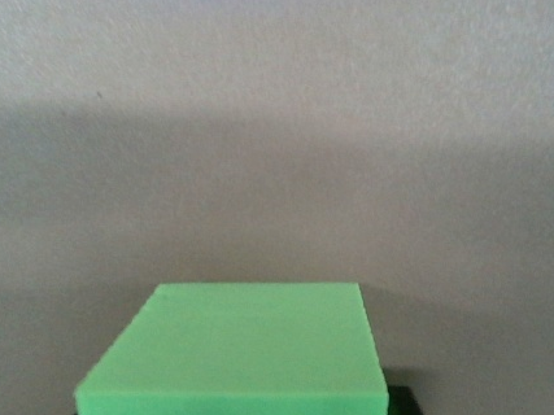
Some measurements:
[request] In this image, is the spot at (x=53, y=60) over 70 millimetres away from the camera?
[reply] yes
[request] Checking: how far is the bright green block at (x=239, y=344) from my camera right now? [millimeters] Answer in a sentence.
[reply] The z-distance from the camera to the bright green block at (x=239, y=344) is 112 millimetres.
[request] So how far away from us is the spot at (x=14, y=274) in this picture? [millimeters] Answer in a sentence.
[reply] The estimated depth of the spot at (x=14, y=274) from the camera is 152 millimetres.
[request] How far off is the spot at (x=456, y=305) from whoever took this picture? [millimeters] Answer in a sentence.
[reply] The depth of the spot at (x=456, y=305) is 148 millimetres.
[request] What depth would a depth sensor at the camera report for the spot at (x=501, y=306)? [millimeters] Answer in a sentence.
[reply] The distance from the camera to the spot at (x=501, y=306) is 147 millimetres.
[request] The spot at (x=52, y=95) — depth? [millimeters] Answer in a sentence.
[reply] In this image, the depth of the spot at (x=52, y=95) is roughly 140 millimetres.
